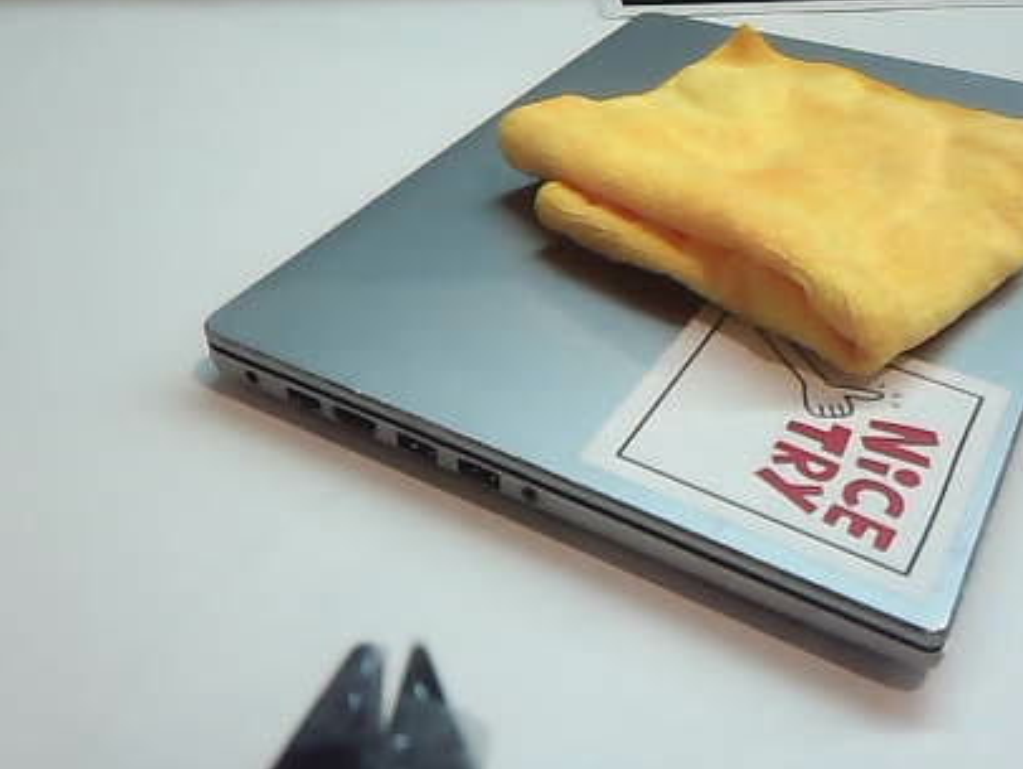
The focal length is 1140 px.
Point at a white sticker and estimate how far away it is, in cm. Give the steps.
Position in the image: (842, 467)
Edge pixels: (658, 366), (966, 498)
Span in pixels = √((966 − 658)² + (498 − 366)²) = 335 px
True span ≈ 8.9 cm
Distance from the camera = focal length × true span ÷ span in pixels = 1140 × 8.9 ÷ 335 = 30.3 cm
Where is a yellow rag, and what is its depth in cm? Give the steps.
Position in the image: (837, 205)
Edge pixels: (511, 111), (1019, 268)
Span in pixels = √((1019 − 511)² + (268 − 111)²) = 532 px
True span ≈ 17.6 cm
Distance from the camera = focal length × true span ÷ span in pixels = 1140 × 17.6 ÷ 532 = 37.7 cm
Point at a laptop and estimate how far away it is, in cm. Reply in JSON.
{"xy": [550, 374], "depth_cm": 33.4}
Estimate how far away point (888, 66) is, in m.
0.535
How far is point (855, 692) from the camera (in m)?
0.265
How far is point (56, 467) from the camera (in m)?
0.333
